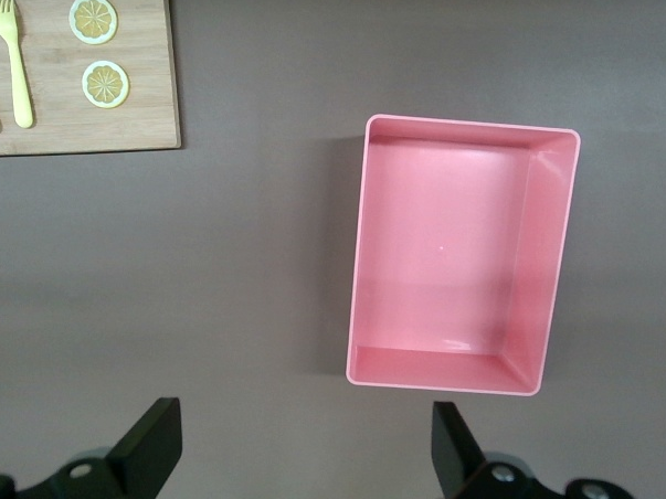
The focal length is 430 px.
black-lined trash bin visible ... No
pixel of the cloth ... Not found
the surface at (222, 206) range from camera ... 591 mm
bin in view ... Yes
